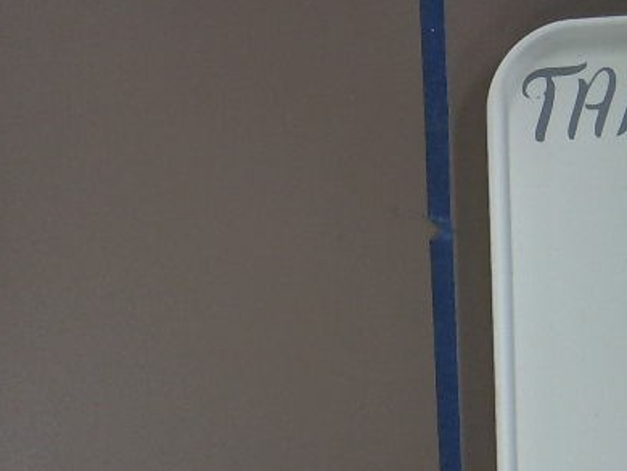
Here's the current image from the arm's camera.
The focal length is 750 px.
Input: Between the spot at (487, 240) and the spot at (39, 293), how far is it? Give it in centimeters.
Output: 20.1 cm
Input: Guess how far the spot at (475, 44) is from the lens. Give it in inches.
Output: 12.6 in
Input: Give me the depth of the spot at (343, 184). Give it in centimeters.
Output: 32.7 cm
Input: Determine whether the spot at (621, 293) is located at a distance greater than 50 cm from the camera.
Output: no
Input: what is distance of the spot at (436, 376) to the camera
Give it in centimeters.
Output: 33.8 cm
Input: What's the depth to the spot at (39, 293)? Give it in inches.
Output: 13.0 in
